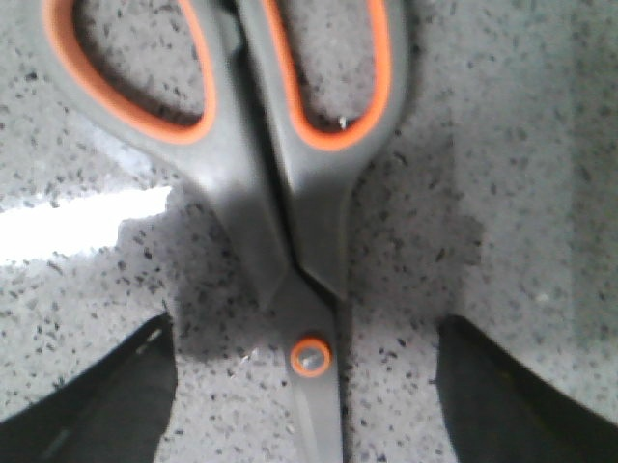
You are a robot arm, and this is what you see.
the scissors offset from fingertips (cm) = 0.8 left, 3.7 up, 1.2 forward
Euclidean distance to the orange pivot from fingertips (cm) = 0.7
